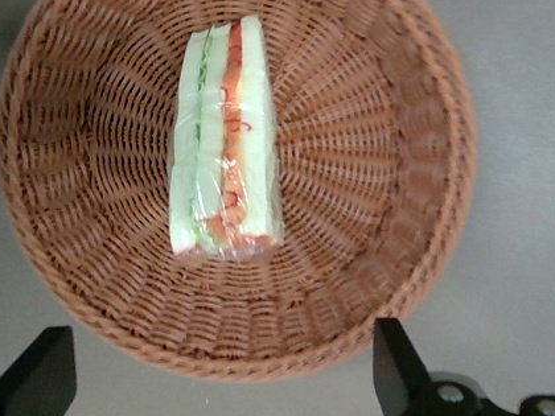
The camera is 36.0 centimeters above the table.
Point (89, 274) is 3.7 centimeters above the table.
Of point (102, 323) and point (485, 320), point (102, 323) is higher.
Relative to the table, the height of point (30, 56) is 5.8 centimeters.
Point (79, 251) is 3.4 centimeters above the table.
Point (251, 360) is 5.0 centimeters above the table.
